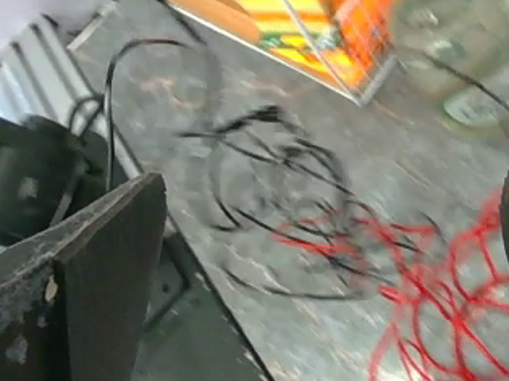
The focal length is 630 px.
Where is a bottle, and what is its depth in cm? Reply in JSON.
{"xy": [448, 20], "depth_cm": 33.3}
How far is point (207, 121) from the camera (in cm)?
53.9
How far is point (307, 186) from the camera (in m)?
0.469
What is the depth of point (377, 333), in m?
0.399
